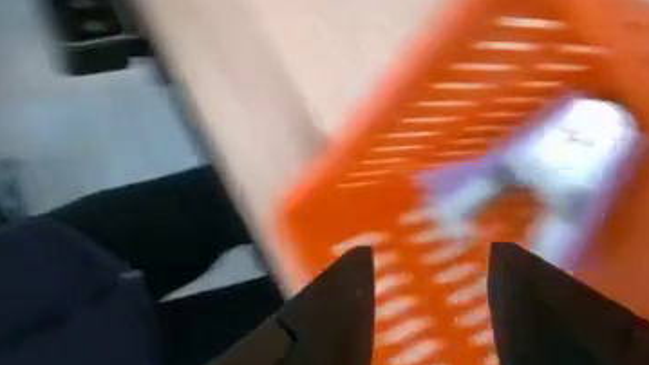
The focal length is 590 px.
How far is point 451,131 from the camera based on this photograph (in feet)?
0.456

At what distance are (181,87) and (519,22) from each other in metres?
0.273

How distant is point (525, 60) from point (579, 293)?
0.053 m

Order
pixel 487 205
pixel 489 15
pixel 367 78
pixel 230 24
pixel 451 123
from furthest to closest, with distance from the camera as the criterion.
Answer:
1. pixel 230 24
2. pixel 367 78
3. pixel 487 205
4. pixel 451 123
5. pixel 489 15

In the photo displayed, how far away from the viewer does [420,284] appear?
6.70 inches

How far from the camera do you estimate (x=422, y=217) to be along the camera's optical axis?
0.175m

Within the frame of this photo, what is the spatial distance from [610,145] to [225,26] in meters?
0.204

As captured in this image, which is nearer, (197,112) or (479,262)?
(479,262)

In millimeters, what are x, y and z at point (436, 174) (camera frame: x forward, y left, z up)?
(170, -33, 2)

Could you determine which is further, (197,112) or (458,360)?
(197,112)

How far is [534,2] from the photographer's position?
9.5cm

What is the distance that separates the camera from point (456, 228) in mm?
170

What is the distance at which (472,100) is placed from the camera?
12.4 centimetres

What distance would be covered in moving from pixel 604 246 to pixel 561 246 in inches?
0.53

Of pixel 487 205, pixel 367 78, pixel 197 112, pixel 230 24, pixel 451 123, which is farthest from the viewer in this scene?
pixel 197 112

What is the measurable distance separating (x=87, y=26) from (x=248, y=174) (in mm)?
127

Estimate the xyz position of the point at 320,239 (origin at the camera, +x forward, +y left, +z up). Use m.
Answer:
(0.165, 0.001, -0.016)

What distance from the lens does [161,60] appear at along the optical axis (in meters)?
0.360

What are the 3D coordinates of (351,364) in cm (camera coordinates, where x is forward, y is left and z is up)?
(7.4, -0.4, -2.3)

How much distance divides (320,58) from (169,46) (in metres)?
0.149

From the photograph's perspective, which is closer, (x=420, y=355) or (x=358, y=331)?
(x=358, y=331)

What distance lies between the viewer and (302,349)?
6.6 cm

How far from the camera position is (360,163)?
0.481 feet
